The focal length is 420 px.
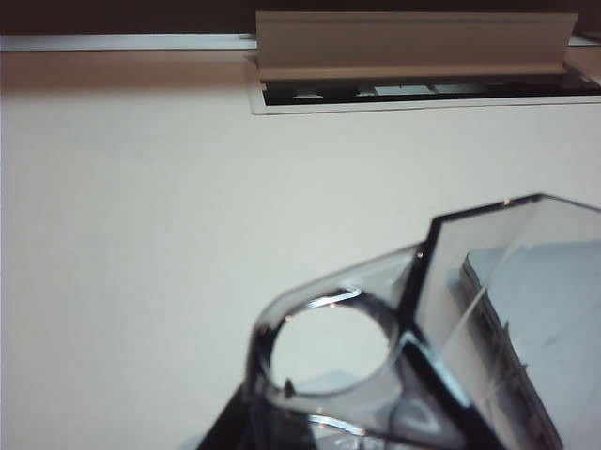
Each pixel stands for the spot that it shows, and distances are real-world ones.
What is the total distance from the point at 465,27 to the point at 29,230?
0.457m

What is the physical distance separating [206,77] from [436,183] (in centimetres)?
26.0

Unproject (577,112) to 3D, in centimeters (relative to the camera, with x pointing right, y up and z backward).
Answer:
(26.5, 11.1, -42.1)

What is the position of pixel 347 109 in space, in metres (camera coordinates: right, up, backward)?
(0.037, 0.111, -0.403)

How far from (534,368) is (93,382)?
199 mm

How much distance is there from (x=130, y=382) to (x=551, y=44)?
0.554m

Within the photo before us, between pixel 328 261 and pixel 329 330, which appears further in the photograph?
pixel 328 261

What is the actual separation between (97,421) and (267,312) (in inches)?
3.50

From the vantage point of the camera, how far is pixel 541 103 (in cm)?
43.4

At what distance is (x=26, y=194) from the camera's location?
28.6cm

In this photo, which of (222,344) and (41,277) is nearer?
(222,344)

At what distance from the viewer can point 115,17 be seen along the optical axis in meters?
0.443

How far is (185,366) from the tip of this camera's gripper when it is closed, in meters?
0.120

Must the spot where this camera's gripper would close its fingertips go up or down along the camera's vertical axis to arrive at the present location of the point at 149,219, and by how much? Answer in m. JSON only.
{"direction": "up", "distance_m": 0.042}

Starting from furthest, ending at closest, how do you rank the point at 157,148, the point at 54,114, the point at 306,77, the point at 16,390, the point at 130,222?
the point at 306,77
the point at 54,114
the point at 157,148
the point at 130,222
the point at 16,390

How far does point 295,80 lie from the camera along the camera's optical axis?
0.448 m

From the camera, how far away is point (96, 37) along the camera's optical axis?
1.515 ft

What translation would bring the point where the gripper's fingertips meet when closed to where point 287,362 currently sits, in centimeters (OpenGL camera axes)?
(-0.1, -2.8, -11.1)

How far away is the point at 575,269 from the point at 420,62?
0.320m

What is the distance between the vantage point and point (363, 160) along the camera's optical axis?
339 mm

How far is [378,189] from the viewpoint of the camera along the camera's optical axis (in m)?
0.312

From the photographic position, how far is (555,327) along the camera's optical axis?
0.215m

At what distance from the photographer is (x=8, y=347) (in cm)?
20.4

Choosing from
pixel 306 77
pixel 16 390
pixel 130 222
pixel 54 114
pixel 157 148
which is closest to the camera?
pixel 16 390

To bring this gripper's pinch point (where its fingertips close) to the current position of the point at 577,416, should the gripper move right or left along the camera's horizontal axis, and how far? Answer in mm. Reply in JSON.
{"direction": "right", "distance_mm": 119}

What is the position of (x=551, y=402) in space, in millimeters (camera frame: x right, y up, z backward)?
(102, -74, -180)
